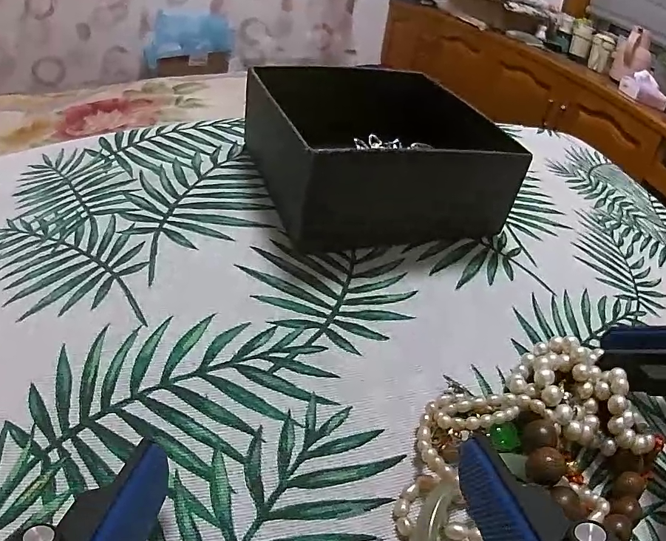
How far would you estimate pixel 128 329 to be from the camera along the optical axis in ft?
0.56

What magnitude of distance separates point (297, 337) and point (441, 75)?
1947 mm

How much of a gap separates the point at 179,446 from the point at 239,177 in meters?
0.17

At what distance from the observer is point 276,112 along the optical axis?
217 millimetres

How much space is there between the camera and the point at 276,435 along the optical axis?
0.15 metres

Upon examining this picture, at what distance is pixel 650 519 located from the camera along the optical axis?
13.2cm

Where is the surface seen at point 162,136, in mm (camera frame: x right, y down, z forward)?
(-118, -97, 295)

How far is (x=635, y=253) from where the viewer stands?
0.940 feet

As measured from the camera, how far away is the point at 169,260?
0.673 ft

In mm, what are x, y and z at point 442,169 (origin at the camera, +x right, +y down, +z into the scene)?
(52, -49, 210)

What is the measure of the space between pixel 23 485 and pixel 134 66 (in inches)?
81.80

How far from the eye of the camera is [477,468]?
0.325 feet

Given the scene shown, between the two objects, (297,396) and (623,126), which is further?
(623,126)

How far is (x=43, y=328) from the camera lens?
163 millimetres

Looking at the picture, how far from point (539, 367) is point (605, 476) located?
5.6 cm

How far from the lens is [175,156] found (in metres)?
0.28

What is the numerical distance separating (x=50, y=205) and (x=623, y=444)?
12.16 inches

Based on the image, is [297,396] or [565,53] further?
[565,53]

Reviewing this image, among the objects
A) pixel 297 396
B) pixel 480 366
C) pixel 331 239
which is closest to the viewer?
pixel 297 396

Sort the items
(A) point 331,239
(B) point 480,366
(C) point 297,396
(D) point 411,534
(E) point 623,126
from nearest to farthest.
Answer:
(D) point 411,534 → (C) point 297,396 → (B) point 480,366 → (A) point 331,239 → (E) point 623,126

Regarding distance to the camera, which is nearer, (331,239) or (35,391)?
(35,391)

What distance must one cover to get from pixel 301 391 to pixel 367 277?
0.237 feet

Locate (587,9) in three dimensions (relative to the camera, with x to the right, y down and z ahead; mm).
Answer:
(1116, -1188, 1534)
